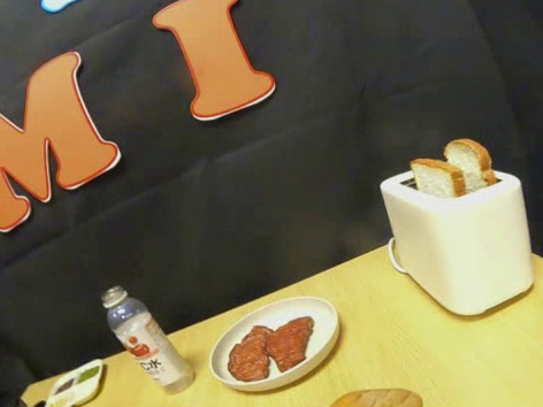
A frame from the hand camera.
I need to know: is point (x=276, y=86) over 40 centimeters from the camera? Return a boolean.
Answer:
True
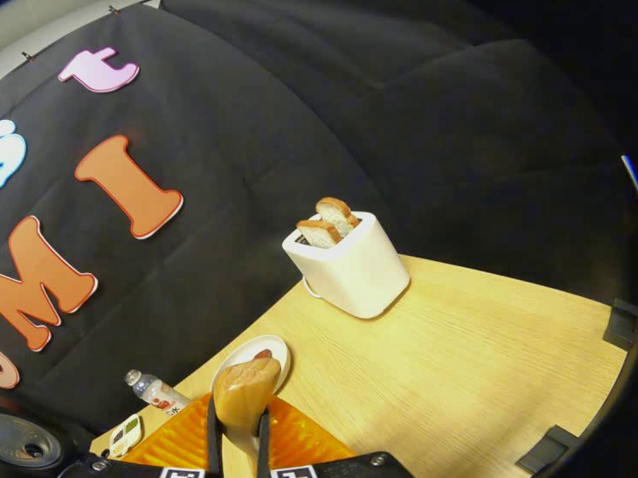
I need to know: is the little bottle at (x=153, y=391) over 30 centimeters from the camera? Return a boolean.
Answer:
True
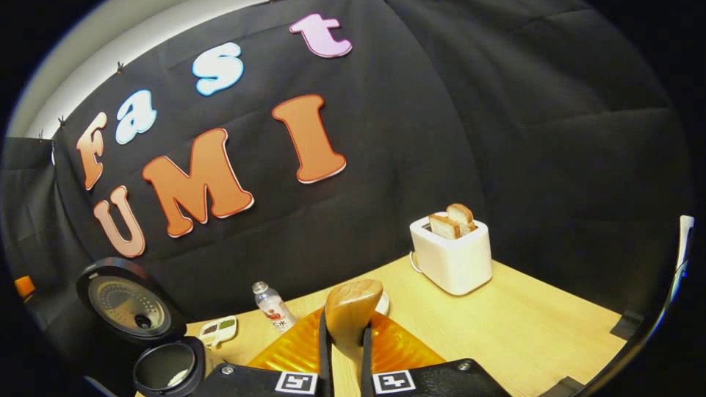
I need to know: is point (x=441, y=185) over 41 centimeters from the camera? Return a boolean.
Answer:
True
